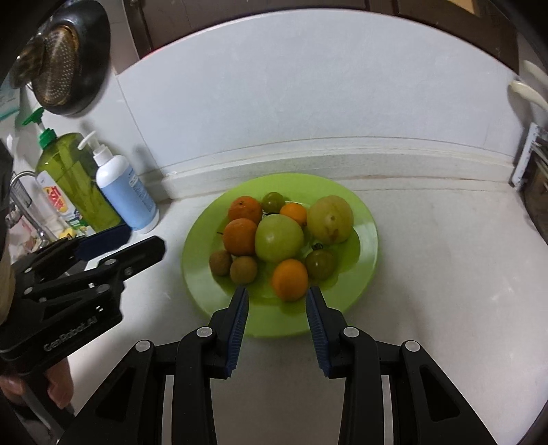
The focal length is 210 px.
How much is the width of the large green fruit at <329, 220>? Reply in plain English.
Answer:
I'd put it at 1.8 inches.
